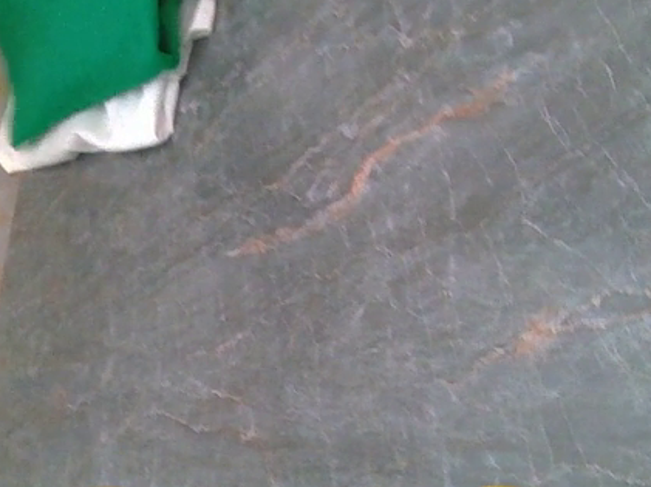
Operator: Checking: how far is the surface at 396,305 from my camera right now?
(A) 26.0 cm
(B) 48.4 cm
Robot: A
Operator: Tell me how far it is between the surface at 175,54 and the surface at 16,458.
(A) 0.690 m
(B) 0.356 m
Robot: B
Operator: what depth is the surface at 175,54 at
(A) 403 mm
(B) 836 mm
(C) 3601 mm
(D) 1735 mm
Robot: A
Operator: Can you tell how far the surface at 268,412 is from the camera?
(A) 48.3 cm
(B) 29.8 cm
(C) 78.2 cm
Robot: B
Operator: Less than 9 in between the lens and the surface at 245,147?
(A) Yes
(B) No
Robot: B
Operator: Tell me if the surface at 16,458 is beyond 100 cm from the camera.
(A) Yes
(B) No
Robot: B
